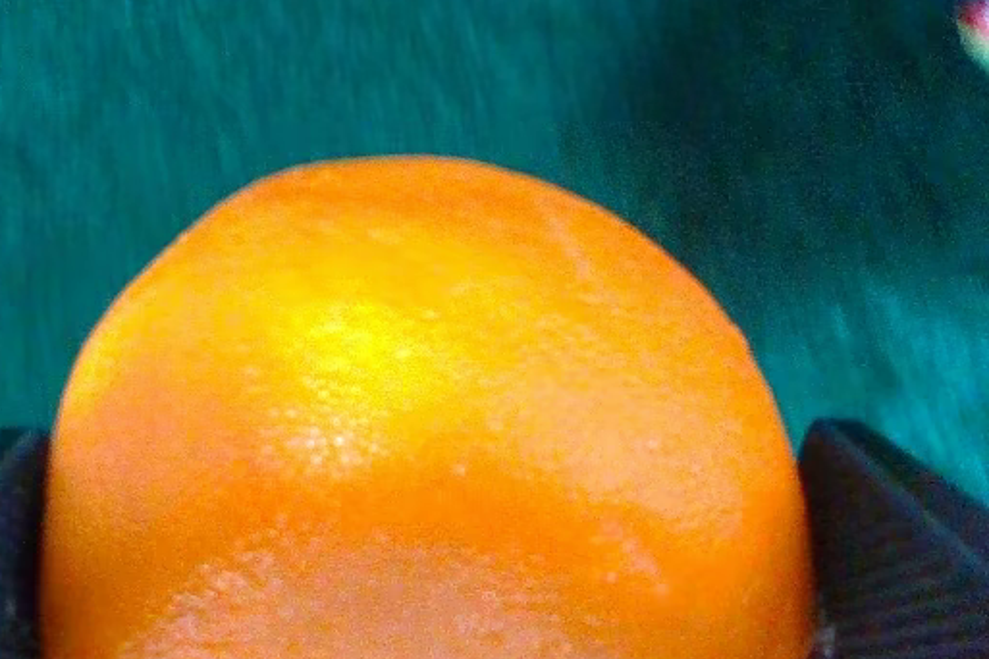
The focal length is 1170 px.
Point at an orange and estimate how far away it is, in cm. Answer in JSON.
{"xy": [413, 417], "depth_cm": 9.2}
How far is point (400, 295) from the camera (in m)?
0.096
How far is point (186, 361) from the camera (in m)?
0.097
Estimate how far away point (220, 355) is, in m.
0.096
